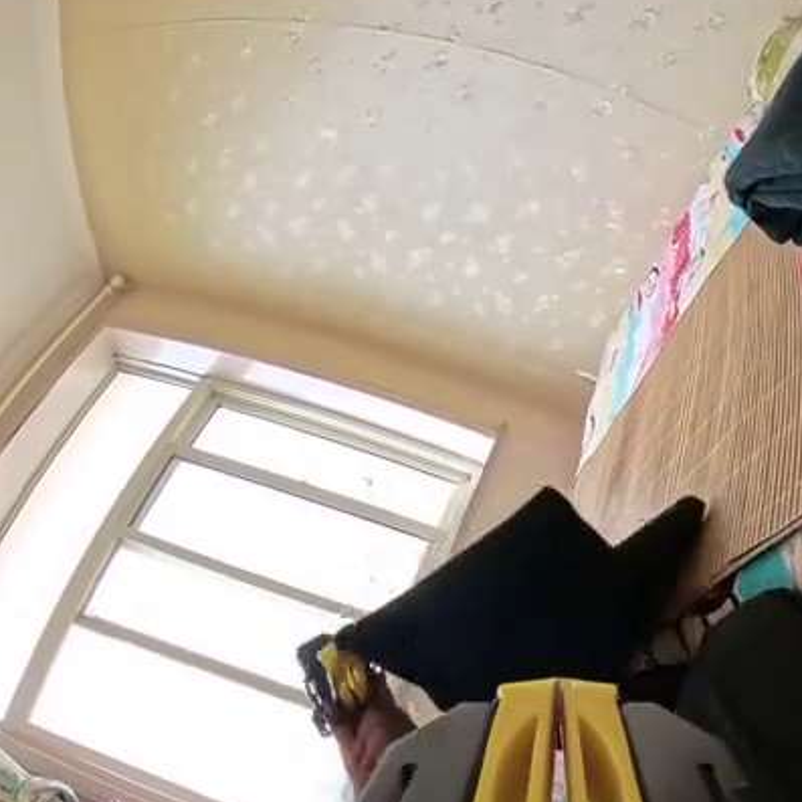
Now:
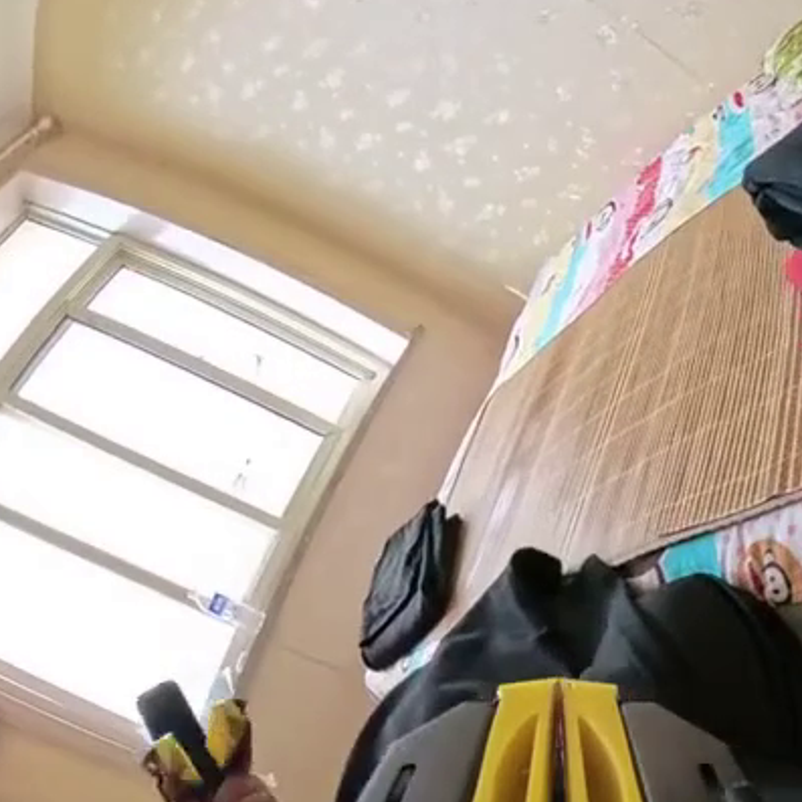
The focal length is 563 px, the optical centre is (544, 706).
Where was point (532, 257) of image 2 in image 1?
[595, 338]
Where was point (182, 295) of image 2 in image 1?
[278, 426]
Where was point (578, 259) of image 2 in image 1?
[635, 329]
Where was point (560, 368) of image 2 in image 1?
[632, 433]
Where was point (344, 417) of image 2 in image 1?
[446, 519]
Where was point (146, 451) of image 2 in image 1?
[265, 571]
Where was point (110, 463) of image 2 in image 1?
[232, 585]
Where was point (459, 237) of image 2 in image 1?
[523, 332]
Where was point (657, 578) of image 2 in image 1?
[732, 605]
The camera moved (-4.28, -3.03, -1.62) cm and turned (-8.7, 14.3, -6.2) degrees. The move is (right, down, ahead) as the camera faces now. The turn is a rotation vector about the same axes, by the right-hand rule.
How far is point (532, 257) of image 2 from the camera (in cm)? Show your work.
Match in image 1: (595, 338)
Lens distortion: too large to triangulate
Estimated depth ≈ 160.0 cm
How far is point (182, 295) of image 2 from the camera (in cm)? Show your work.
Match in image 1: (278, 426)
Lens distortion: too large to triangulate
Estimated depth ≈ 155.1 cm
